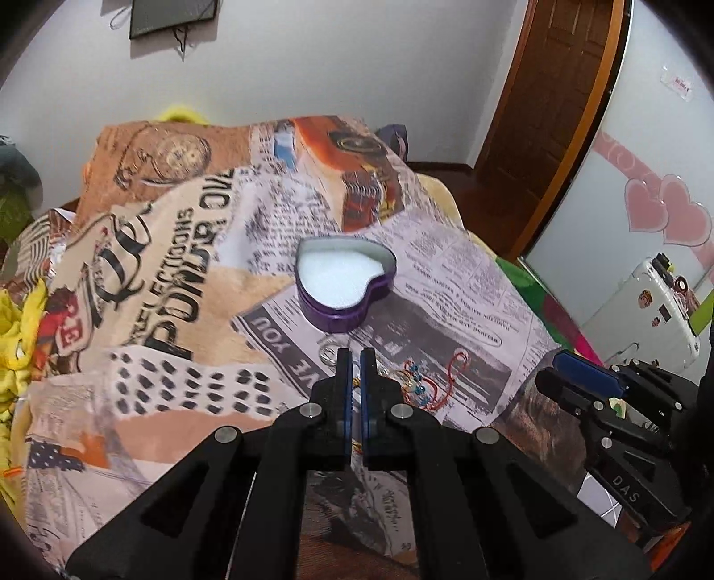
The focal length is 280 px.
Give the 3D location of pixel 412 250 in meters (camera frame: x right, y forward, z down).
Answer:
(0.065, 0.321, -0.044)

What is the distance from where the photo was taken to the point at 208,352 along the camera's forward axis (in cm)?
18.7

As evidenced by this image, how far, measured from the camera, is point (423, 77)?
1.259 m

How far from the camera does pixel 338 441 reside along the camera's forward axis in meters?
0.066

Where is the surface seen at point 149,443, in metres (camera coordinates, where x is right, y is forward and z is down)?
(-0.128, 0.111, 0.096)

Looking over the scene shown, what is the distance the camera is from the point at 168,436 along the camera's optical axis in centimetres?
12.0

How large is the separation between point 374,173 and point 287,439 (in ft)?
1.637

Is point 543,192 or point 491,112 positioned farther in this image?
point 491,112

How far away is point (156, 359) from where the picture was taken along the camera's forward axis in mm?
151

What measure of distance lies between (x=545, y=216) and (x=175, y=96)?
174.2cm

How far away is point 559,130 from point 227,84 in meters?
1.885

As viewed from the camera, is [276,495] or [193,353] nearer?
[276,495]

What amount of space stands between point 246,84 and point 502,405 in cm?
142.8

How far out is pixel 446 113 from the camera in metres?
1.543

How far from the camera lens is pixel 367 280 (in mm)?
254

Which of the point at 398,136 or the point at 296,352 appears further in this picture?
the point at 398,136

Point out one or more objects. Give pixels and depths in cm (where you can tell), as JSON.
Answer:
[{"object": "white suitcase", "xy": [642, 317]}, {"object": "red cord", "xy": [450, 379]}, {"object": "blanket", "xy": [178, 250], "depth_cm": 25.9}, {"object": "wooden door", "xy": [553, 112], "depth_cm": 114.3}, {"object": "purple heart-shaped tin", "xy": [346, 286], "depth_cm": 24.8}]

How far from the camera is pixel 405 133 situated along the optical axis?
4.248 ft
